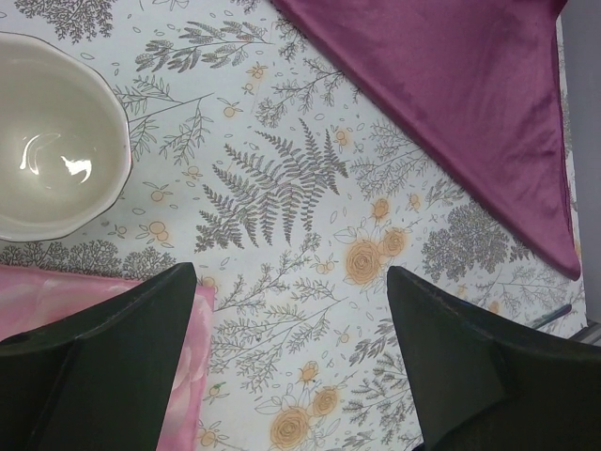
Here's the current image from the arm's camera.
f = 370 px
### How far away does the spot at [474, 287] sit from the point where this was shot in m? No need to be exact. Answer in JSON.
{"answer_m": 0.44}

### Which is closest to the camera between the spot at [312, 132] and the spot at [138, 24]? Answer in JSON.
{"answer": "spot at [138, 24]"}

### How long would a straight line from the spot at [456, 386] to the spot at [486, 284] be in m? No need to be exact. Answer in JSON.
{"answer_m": 0.41}

